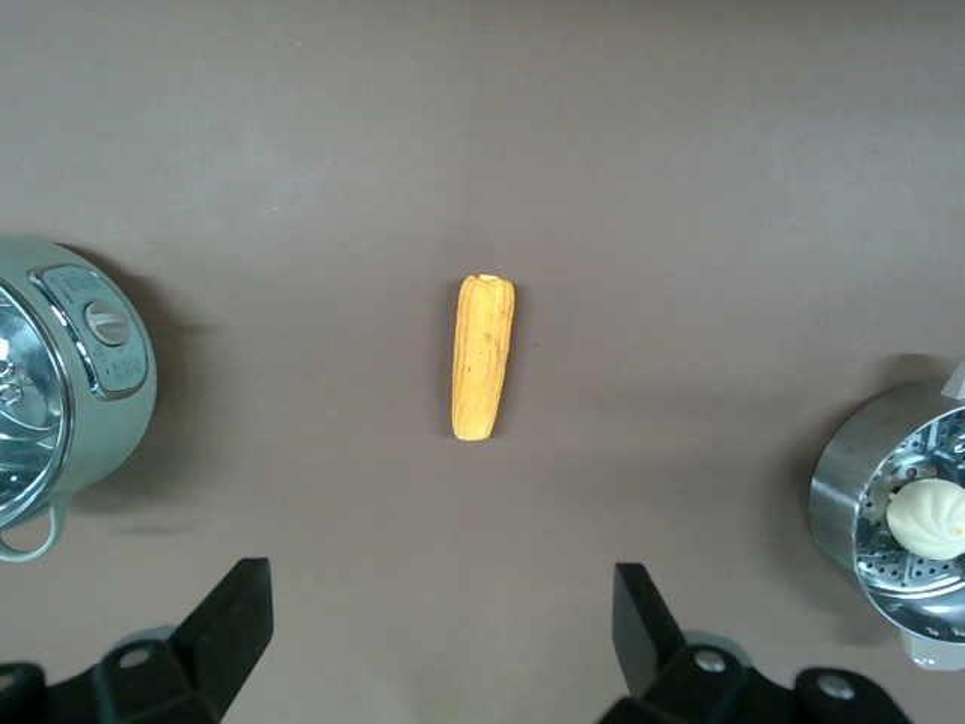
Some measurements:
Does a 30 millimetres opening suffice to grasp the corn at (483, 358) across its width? no
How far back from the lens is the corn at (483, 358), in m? It's about 0.531 metres away.
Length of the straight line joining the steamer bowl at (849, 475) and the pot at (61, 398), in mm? 672 millimetres or so.
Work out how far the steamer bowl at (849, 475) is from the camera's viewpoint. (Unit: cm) 52.7 centimetres from the camera.
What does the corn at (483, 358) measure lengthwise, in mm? Estimated 157 millimetres.
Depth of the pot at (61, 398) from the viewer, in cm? It's 45.3 centimetres away.
